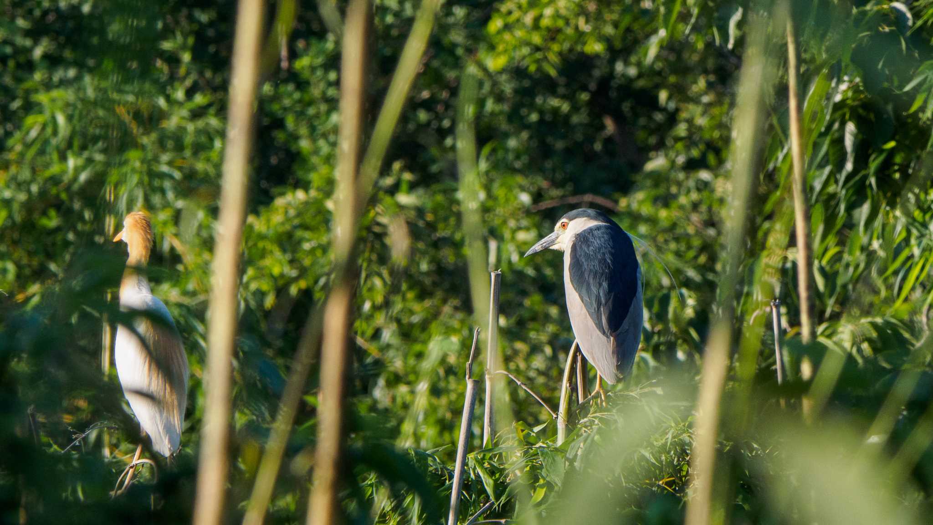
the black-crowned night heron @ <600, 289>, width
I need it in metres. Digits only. 0.173
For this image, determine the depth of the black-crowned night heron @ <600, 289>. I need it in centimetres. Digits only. 301.8
